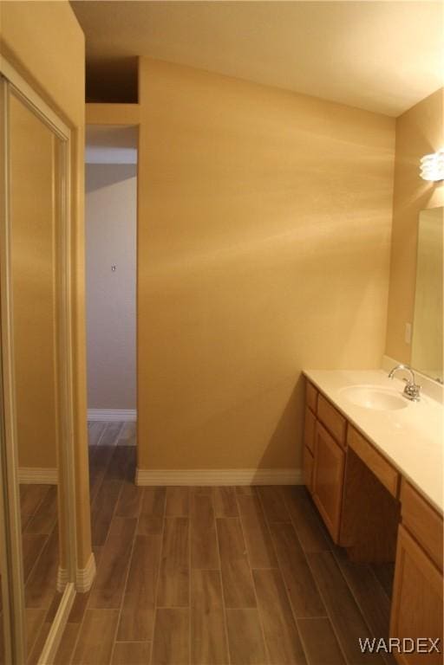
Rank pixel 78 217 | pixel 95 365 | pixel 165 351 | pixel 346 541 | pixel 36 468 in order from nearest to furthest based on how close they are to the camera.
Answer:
pixel 36 468 → pixel 78 217 → pixel 346 541 → pixel 165 351 → pixel 95 365

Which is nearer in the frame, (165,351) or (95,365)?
(165,351)

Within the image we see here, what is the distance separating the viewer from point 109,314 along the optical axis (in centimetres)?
443

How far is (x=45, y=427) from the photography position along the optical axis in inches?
70.3

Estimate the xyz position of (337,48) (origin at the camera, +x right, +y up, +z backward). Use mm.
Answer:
(543, 1337, -2295)

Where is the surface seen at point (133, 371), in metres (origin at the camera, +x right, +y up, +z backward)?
(-0.81, -0.36, -4.51)

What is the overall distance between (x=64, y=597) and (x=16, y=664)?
0.54 m

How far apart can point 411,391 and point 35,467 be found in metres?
1.81

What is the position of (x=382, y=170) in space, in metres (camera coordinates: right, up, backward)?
(1.00, 1.01, -3.04)

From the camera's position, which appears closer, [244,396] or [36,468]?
[36,468]

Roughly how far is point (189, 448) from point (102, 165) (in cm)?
258

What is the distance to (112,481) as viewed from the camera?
10.6 ft

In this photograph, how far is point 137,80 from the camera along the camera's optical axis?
10.6 feet

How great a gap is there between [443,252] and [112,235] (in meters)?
2.84

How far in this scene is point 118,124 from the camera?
292 cm

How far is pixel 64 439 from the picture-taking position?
2.01 metres

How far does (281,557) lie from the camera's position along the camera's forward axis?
2465mm

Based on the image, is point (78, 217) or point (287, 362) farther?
point (287, 362)

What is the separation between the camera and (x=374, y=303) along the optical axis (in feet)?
10.3

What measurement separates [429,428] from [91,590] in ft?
5.40

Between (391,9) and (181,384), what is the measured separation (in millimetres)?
2217

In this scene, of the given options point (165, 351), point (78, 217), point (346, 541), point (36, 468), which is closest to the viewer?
point (36, 468)

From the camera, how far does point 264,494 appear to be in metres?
3.13
